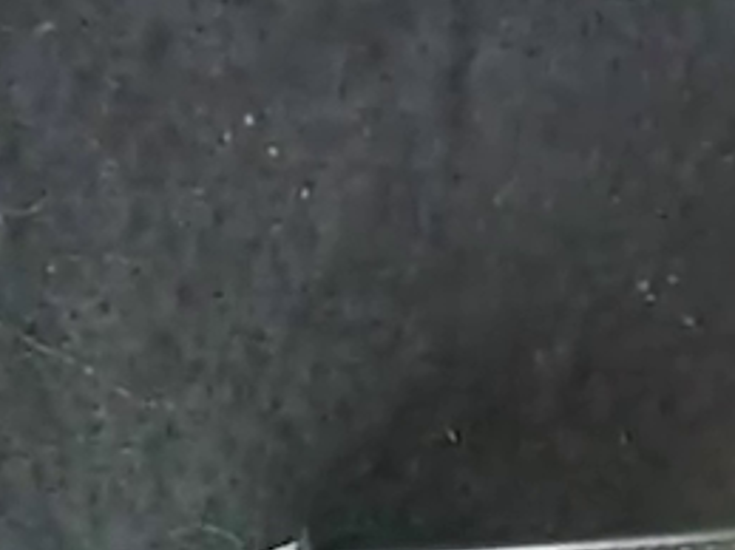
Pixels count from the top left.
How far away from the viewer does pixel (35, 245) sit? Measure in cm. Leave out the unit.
12.3
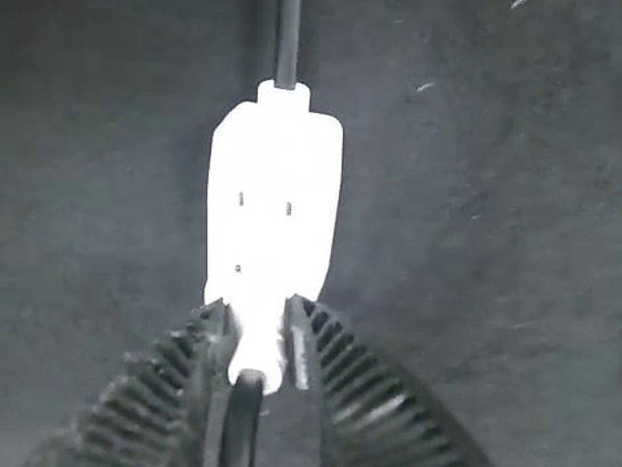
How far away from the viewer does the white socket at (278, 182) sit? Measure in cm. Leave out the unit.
13.7
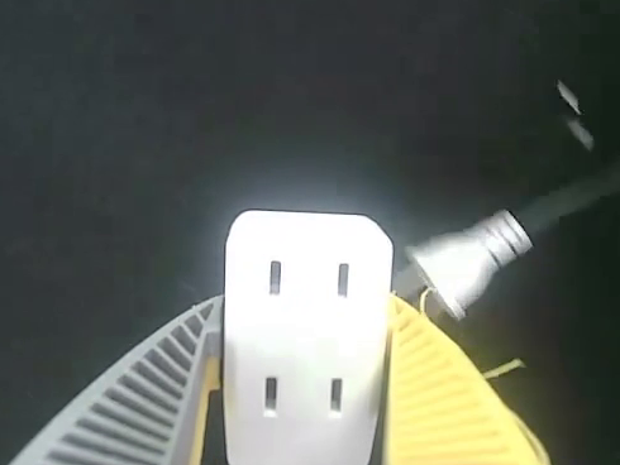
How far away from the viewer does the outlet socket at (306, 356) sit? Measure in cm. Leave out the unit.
11.7
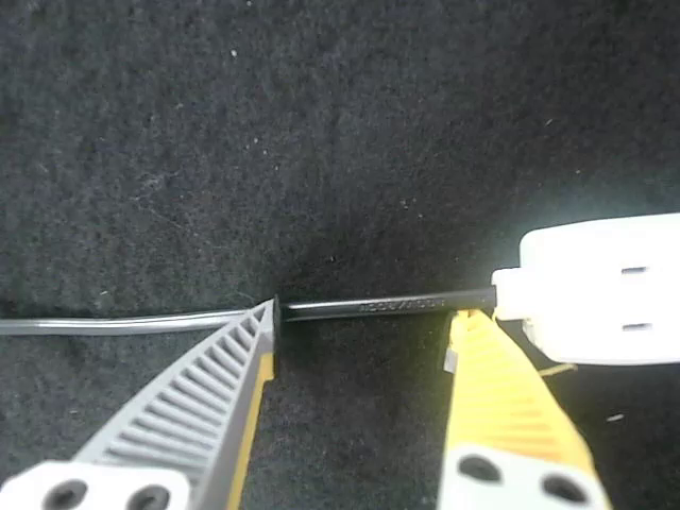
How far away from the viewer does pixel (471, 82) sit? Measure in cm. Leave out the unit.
11.2
